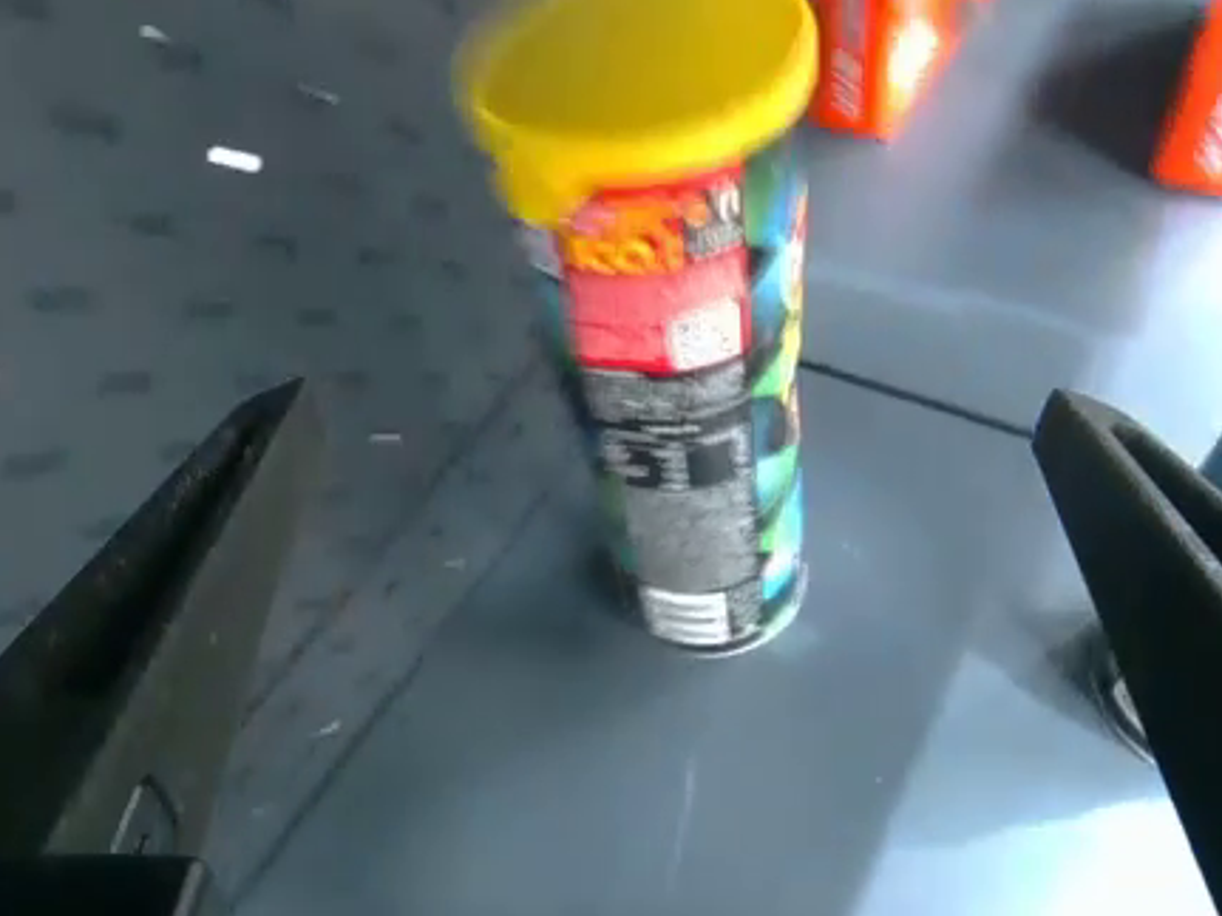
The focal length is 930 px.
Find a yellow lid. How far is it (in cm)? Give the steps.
Pixel: (639, 69)
Edges: (472, 123), (810, 8)
Apparent size = √((810 - 472)² + (123 - 8)²) = 357 px
Physical size ≈ 6.7 cm
Distance from the camera = focal length · physical size / apparent size = 930 · 6.7 / 357 = 17.5 cm
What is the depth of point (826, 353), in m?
0.405
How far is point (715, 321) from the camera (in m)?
0.199
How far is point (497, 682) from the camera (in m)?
0.322
